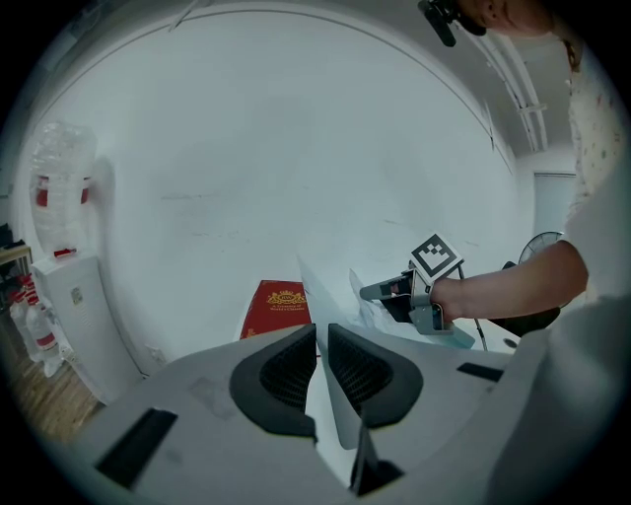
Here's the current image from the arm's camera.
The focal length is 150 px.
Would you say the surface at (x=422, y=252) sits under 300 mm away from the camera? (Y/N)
Y
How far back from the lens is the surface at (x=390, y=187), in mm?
About 520 mm
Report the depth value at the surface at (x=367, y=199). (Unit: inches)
About 20 in
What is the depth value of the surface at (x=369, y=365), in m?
About 0.06 m
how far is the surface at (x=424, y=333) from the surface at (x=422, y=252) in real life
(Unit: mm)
About 135 mm
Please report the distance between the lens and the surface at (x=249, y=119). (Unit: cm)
About 36 cm
